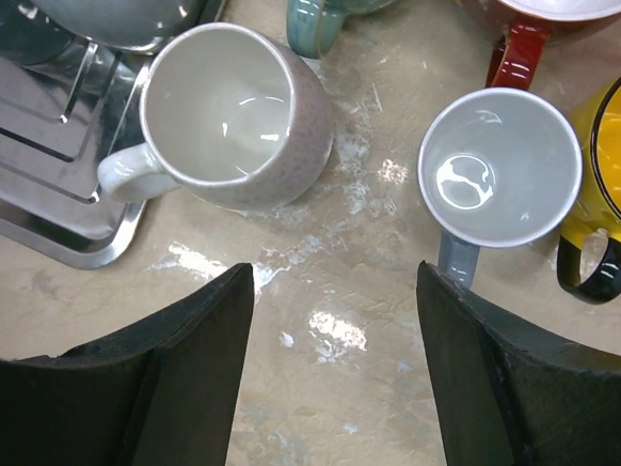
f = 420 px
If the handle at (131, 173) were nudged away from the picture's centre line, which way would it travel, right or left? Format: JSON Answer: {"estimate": "left"}
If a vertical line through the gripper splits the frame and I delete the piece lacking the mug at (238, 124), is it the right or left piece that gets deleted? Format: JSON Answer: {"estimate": "right"}
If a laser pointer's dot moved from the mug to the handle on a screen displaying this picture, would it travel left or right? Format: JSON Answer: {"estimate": "left"}
